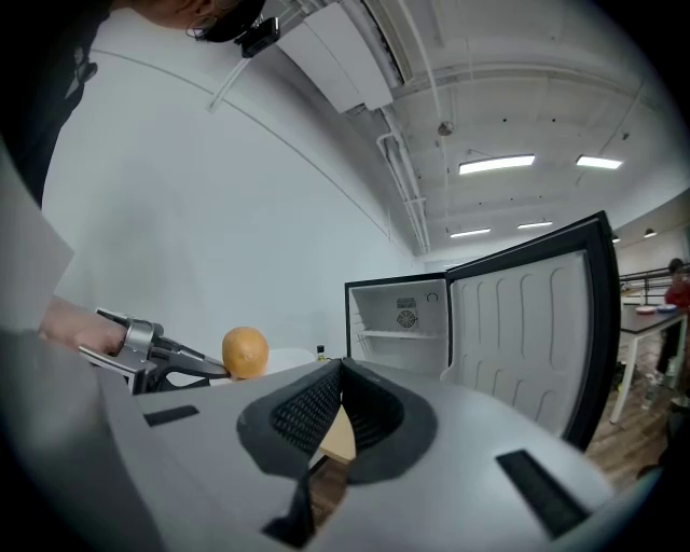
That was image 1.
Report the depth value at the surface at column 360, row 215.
Around 5.2 ft.
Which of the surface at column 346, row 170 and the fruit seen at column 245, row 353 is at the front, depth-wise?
The fruit seen at column 245, row 353, by the look of it.
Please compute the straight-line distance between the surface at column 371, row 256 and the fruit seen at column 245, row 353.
roughly 5.2 ft
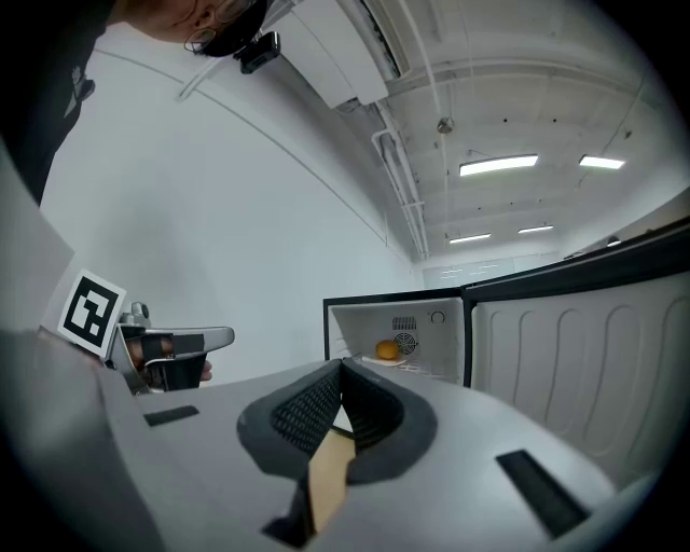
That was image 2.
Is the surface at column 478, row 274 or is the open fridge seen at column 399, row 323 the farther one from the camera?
The more distant is the surface at column 478, row 274.
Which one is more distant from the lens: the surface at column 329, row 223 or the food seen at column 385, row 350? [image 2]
Looks like the surface at column 329, row 223.
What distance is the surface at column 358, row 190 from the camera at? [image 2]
About 5.4 ft.
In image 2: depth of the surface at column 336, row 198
Close to 4.0 ft.
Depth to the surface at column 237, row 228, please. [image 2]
1.8 ft, roughly.
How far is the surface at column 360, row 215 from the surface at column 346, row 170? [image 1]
Best guess: 1.5 ft.
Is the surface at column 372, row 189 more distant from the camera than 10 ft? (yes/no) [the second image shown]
No.
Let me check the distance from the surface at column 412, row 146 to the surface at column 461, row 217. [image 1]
Just about 8.3 ft.
